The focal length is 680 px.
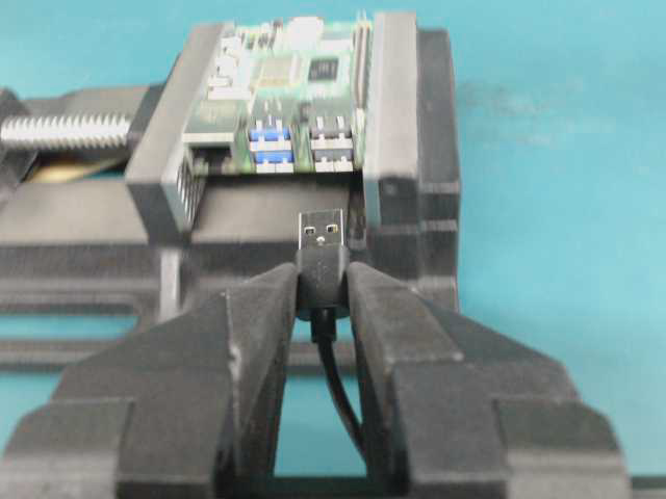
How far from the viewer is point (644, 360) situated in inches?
8.13

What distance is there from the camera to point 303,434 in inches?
7.83

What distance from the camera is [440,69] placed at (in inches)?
9.69

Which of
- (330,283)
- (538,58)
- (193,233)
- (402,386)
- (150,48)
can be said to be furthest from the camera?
(150,48)

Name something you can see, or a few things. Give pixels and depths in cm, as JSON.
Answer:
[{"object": "USB plug", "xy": [322, 237], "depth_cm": 16.9}]

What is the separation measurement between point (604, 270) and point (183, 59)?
0.560 ft

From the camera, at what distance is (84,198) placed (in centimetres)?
24.2

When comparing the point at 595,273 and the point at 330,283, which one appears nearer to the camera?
the point at 330,283

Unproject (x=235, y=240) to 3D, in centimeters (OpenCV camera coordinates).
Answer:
(-3.0, -0.6, 22.0)

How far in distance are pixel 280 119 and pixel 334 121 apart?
1.6 centimetres

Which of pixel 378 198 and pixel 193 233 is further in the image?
pixel 193 233

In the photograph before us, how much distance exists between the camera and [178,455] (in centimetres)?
6.7

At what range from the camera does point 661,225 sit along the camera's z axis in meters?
0.25

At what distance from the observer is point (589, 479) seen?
0.07 metres

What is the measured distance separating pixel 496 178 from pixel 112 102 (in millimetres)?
163

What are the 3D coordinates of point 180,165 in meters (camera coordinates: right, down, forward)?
(-0.045, -0.029, 0.207)

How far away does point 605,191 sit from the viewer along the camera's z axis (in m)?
0.26

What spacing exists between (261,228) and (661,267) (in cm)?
13.7
